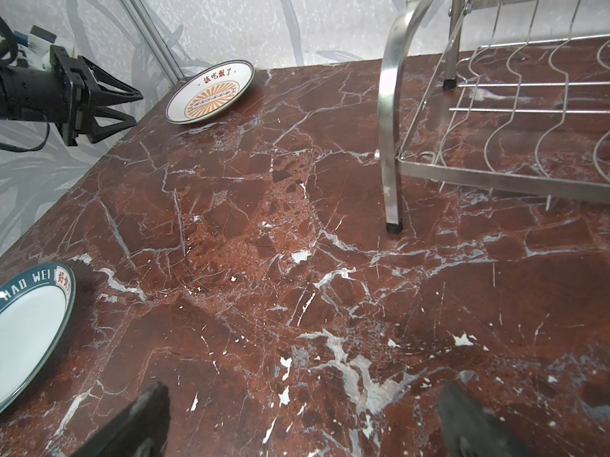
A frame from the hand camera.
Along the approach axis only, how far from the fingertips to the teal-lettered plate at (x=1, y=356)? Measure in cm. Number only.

17.2

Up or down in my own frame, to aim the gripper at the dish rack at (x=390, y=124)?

up

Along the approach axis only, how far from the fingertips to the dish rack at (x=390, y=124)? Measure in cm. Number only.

13.9

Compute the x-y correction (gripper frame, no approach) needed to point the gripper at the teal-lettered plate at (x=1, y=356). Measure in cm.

left by 37.3; down by 17.9

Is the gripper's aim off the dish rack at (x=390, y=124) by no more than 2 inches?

No

